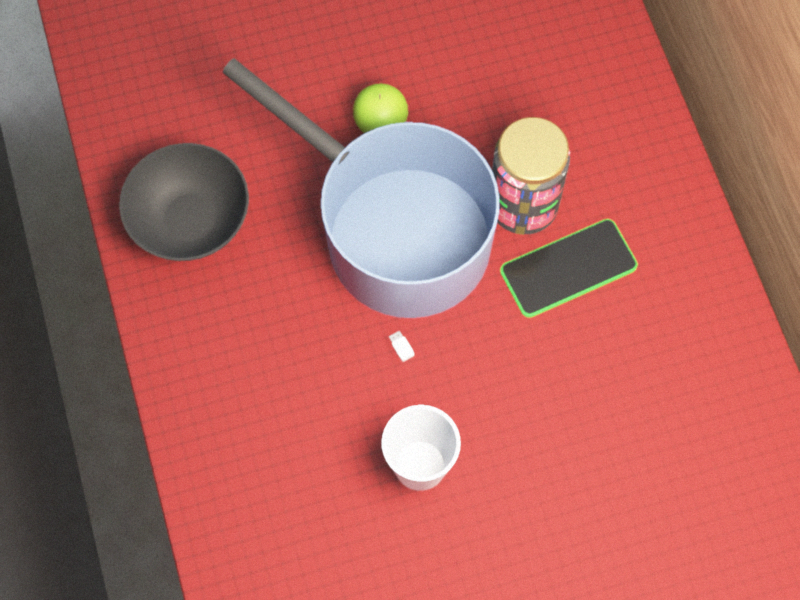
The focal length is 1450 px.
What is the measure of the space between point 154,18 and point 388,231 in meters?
0.423

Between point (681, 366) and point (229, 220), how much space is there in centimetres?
56.0

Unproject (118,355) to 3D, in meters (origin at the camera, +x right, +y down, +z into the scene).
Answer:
(-0.508, 0.100, 2.610)

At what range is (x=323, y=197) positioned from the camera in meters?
1.625

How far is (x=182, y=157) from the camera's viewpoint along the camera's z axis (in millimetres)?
1735

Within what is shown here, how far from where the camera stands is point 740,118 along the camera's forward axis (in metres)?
1.821

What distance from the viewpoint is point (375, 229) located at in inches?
68.20

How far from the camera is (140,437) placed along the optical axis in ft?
8.383

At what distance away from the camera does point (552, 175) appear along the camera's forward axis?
5.240 ft

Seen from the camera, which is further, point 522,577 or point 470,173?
point 470,173

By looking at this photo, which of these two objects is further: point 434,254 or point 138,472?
point 138,472

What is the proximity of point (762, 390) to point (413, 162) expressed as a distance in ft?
1.606

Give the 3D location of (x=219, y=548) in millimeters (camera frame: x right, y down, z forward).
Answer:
(-200, 275, 1599)

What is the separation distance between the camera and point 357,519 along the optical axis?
63.37 inches

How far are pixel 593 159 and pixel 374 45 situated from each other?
314 mm

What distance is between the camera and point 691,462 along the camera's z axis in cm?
163.2

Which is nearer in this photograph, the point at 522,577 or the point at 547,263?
the point at 522,577

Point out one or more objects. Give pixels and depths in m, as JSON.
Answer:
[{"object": "phone", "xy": [568, 268], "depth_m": 1.709}, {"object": "plug", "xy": [401, 346], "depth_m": 1.674}]
